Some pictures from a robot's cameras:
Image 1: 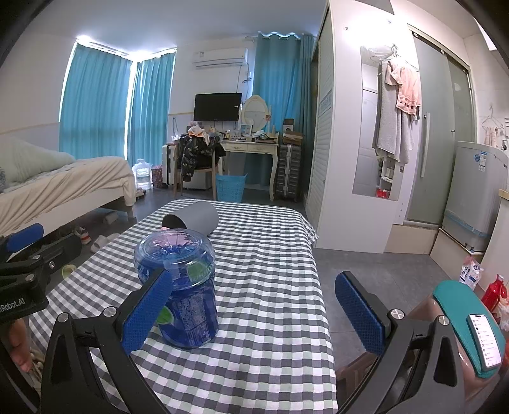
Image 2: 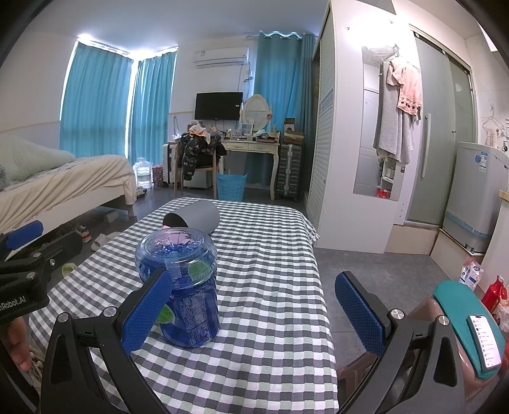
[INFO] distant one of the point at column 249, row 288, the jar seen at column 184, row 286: the point at column 249, row 288
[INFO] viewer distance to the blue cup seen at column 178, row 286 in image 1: 0.13 metres
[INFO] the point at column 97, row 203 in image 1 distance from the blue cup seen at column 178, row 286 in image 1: 1.59 metres
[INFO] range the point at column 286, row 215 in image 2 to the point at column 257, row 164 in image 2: 2.33 metres
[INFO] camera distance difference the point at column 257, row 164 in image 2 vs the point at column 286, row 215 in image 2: 2.22 metres
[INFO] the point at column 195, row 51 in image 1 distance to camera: 2.31 metres
